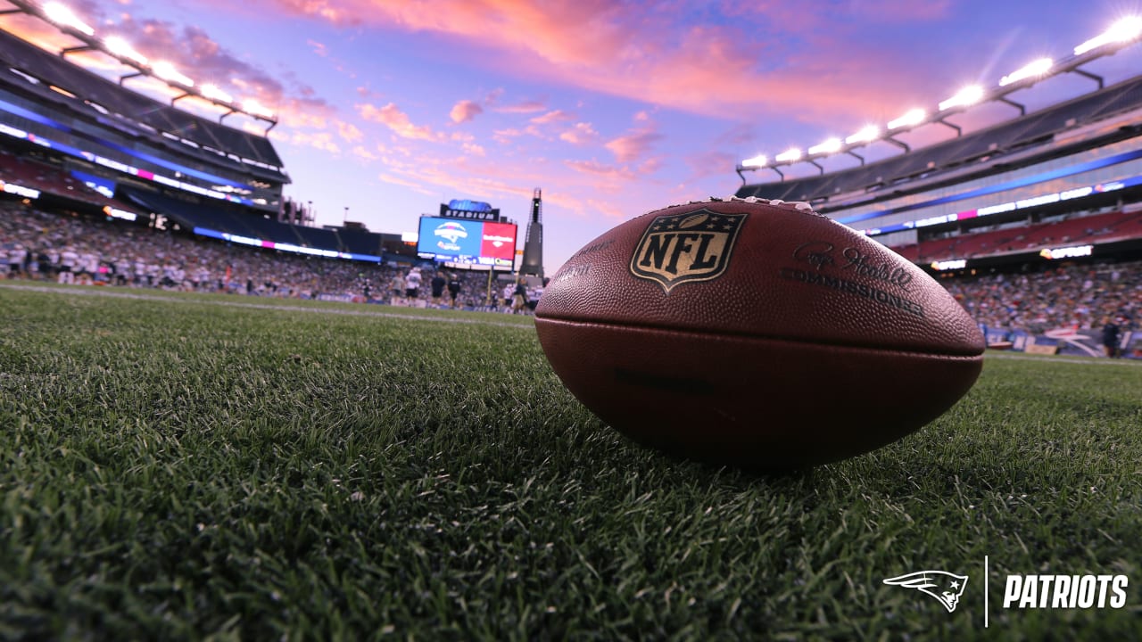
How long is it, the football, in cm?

27.5 cm end to end.

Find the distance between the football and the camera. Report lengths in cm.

35.8 cm from the camera.

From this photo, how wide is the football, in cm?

It's about 16.3 cm across.

